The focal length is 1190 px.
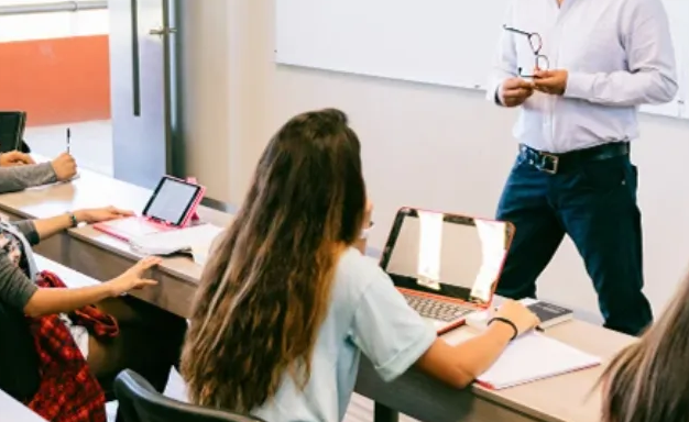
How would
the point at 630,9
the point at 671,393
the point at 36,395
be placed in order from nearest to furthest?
the point at 671,393, the point at 36,395, the point at 630,9

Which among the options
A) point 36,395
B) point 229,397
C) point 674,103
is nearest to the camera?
point 229,397

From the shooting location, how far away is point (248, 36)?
6.03 m

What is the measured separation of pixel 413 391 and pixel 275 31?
380cm

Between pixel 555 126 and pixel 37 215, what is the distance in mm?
1496

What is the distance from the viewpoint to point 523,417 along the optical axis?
2.06m

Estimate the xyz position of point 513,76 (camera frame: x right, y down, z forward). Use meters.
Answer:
(0.51, -0.41, 3.58)

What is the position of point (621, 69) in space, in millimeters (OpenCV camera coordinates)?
(800, -409, 3387)

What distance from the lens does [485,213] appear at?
4.86m

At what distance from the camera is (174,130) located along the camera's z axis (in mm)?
6596

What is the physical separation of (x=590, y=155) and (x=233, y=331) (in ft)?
5.52

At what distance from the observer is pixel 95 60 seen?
30.5 ft

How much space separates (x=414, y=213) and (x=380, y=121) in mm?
2710

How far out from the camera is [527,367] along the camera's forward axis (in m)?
2.20

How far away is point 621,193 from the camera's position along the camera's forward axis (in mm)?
3332

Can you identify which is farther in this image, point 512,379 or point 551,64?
point 551,64

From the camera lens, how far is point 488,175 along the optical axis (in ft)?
15.8

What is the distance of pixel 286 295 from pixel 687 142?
2.53 m

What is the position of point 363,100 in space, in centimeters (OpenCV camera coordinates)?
(9, -50, 538)

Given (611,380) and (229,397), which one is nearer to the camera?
(611,380)

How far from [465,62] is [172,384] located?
1.78 meters

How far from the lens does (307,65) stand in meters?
5.64

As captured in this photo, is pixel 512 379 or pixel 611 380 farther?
pixel 512 379
